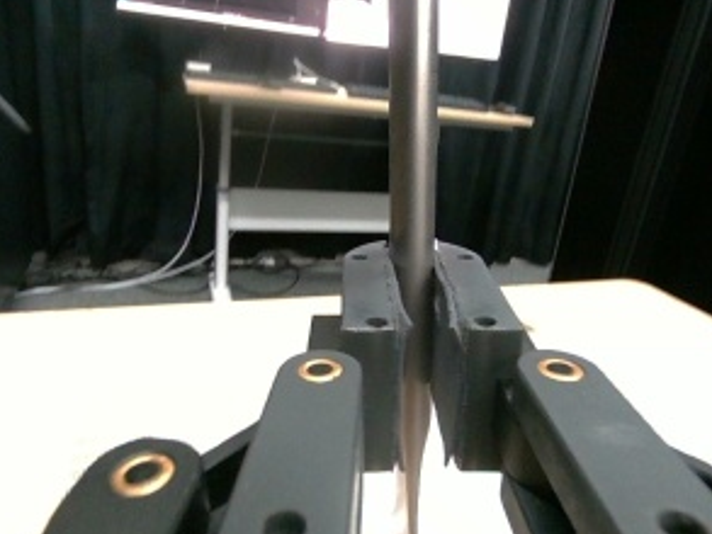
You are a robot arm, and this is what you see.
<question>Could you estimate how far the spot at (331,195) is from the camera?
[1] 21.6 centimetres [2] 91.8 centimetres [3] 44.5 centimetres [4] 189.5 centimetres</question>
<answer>[4] 189.5 centimetres</answer>
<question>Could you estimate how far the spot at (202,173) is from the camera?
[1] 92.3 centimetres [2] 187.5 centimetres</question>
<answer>[2] 187.5 centimetres</answer>
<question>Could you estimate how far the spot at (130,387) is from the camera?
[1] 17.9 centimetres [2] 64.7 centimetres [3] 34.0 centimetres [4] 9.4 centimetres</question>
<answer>[3] 34.0 centimetres</answer>
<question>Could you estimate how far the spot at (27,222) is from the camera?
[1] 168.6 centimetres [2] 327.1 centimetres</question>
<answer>[1] 168.6 centimetres</answer>
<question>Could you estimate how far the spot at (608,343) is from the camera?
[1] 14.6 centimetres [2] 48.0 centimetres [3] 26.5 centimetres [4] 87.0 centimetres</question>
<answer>[2] 48.0 centimetres</answer>
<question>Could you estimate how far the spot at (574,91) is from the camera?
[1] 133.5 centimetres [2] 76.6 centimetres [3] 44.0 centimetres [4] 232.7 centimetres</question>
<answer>[4] 232.7 centimetres</answer>
